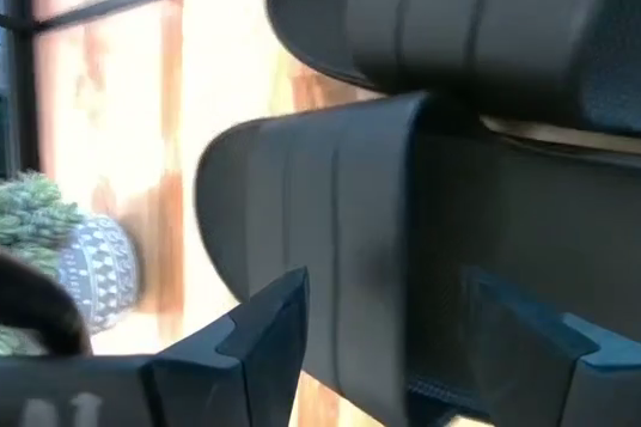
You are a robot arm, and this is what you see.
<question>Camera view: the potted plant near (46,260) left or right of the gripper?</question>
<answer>left</answer>
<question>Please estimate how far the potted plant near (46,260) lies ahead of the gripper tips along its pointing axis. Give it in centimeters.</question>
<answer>10.6</answer>
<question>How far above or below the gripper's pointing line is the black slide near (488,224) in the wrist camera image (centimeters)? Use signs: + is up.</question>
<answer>0.9</answer>
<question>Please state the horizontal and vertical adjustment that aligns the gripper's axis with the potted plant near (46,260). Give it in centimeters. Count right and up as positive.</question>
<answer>[-18.9, -4.7]</answer>
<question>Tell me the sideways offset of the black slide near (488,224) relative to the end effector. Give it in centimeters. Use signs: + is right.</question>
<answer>3.6</answer>
